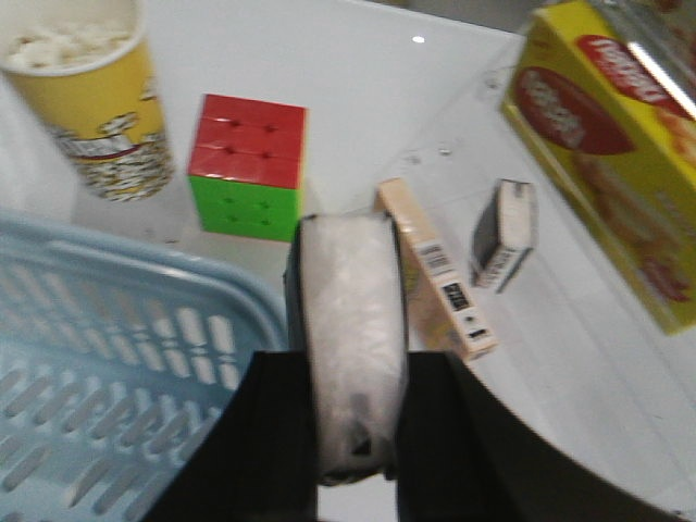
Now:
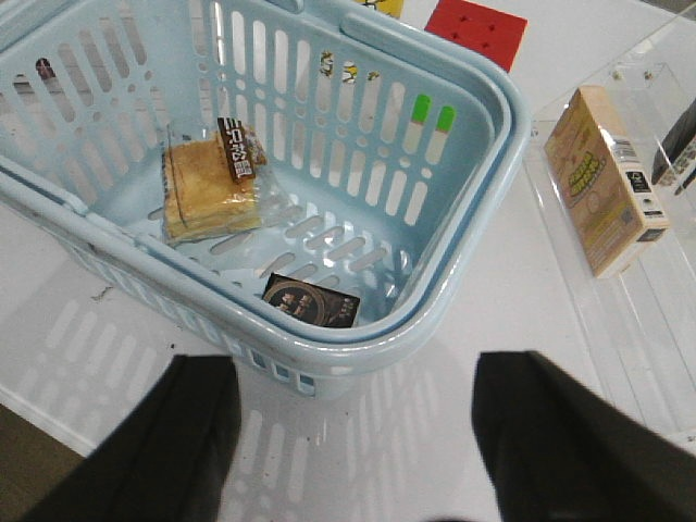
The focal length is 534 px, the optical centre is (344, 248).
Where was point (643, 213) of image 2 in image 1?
[467, 336]
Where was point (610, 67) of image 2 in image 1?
[407, 154]
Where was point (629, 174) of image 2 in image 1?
[445, 289]
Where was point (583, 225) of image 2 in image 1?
[417, 329]
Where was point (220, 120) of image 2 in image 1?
out of view
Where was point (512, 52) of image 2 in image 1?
[300, 158]
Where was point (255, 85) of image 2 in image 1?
out of view
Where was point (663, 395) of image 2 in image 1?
hidden
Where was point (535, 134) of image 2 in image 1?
hidden
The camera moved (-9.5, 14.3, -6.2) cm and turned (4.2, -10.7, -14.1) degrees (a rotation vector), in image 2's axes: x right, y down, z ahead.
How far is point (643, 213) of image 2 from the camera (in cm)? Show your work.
Match in image 1: (467, 336)
Lens distortion: small
With the camera's turn undone = (467, 336) rotated by (-4.2, 10.7, 14.1) degrees = (547, 426)
Shift in y = 426 − 213 = 213 px
Pixels from centre = 426 − 248 = 178 px
Depth = (focal length × move down − pixels from centre × move ahead) ÷ shift = (534 × 14.3 − 178 × (-6.2)) ÷ 213 = (7636.2 − (-1103.6)) ÷ 213 = 8739.8 ÷ 213 = 41.0 cm
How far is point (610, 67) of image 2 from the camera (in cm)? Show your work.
Match in image 1: (407, 154)
Lens distortion: small
With the camera's turn undone = (407, 154) rotated by (-4.2, 10.7, 14.1) degrees = (527, 222)
Shift in y = 222 − 67 = 155 px
Pixels from centre = 222 − 248 = -26 px
Depth = (focal length × move down − pixels from centre × move ahead) ÷ shift = (534 × 14.3 − (-26) × (-6.2)) ÷ 155 = (7636.2 − 161.2) ÷ 155 = 7475 ÷ 155 = 48.2 cm
